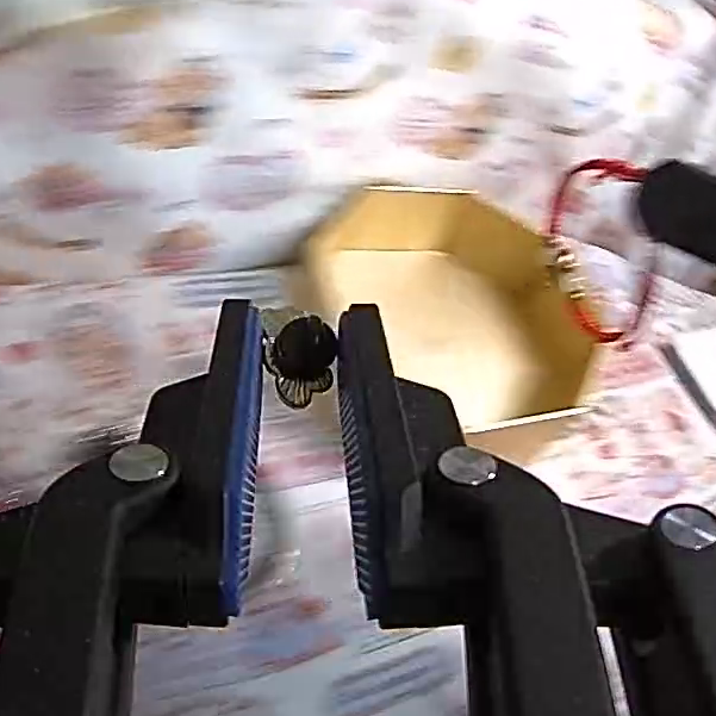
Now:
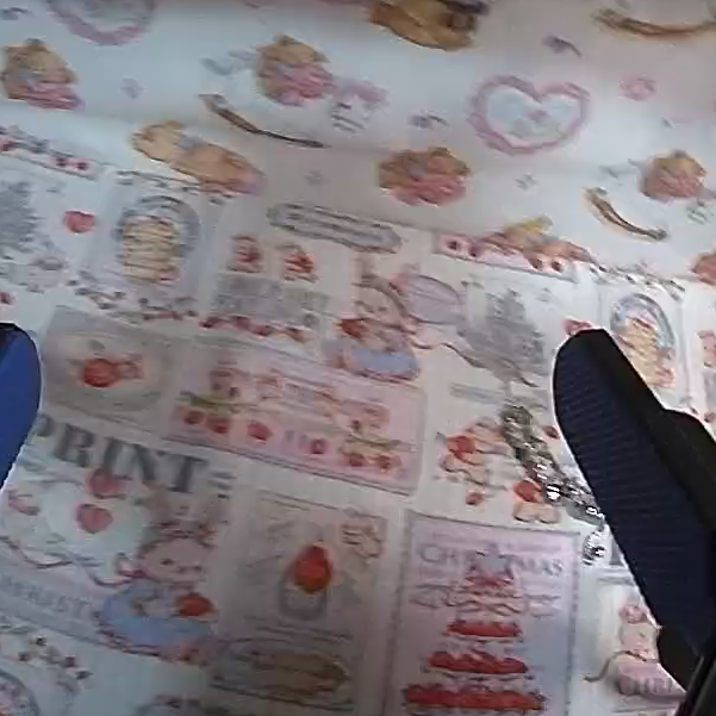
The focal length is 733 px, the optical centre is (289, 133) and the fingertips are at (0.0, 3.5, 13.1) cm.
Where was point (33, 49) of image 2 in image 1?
out of view
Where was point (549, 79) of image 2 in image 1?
out of view
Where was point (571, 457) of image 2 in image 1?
[25, 472]
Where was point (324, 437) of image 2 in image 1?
out of view
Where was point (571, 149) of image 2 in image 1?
out of view
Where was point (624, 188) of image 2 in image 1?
[22, 209]
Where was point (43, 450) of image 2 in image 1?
out of view
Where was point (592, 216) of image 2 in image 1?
[6, 241]
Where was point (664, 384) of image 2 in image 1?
[120, 382]
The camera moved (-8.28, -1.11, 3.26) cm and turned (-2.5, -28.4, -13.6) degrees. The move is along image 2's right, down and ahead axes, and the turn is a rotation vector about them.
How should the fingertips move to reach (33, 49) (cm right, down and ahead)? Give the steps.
Match in image 1: out of view, so can't triangulate
Estimated depth ≈ 22.5 cm
Right of the camera ≈ -8.2 cm
Down from the camera ≈ -2.7 cm
From the fingertips = (right, down, depth) − fingertips = (-8.2, -2.7, 22.5) − (0.0, 3.5, 13.1) = (-8.2, -6.2, 9.4) cm
Between the fingers? no
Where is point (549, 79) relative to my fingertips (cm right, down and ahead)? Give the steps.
Match in image 1: out of view, so can't triangulate
Estimated depth ≈ 20.2 cm
Right of the camera ≈ 7.5 cm
Down from the camera ≈ -1.6 cm
From the fingertips = (right, down, depth) − fingertips = (7.5, -1.6, 20.2) − (0.0, 3.5, 13.1) = (7.5, -5.1, 7.1) cm
Between the fingers? no
